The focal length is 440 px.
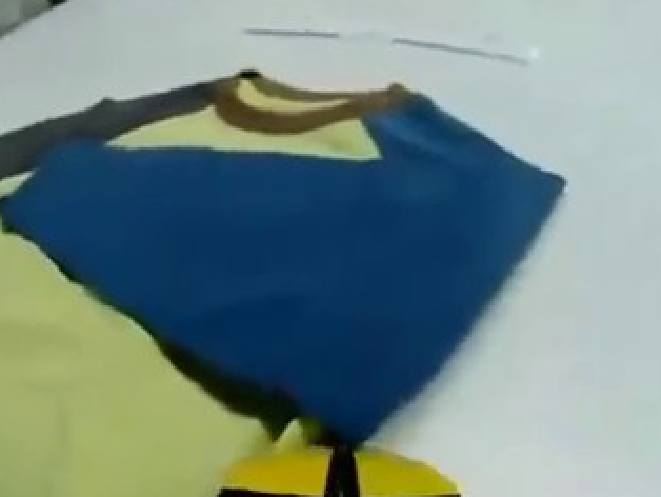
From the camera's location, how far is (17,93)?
48.7cm

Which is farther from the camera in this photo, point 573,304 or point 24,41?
point 24,41

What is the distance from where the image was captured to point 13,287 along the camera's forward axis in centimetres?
19.5

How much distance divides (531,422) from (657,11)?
0.566 metres

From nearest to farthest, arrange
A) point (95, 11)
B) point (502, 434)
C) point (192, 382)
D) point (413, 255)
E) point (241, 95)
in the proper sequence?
point (502, 434)
point (192, 382)
point (413, 255)
point (241, 95)
point (95, 11)

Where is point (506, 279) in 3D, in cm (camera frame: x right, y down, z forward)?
(6.7, 1.2, 16.0)

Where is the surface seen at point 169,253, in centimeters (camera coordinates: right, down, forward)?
(-7.1, 0.3, 18.7)

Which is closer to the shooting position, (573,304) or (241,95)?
(573,304)

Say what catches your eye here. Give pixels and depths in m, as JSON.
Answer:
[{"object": "blue sleeve", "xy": [285, 251], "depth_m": 0.179}, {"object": "brown collar", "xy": [289, 100], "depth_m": 0.275}, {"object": "thin pale strip", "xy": [390, 43], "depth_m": 0.347}, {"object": "dark grey sleeve", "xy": [22, 152], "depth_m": 0.324}, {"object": "garment", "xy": [53, 394], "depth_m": 0.148}]

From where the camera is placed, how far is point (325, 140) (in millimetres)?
236

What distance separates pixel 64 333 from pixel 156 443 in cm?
7.6

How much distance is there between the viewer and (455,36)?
342 mm

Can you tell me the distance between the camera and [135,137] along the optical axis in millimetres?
283

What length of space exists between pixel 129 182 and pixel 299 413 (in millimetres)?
173

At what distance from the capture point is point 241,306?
0.529 ft

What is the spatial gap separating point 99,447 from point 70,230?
0.127m

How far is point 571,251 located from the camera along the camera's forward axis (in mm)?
164

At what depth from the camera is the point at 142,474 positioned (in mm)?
123
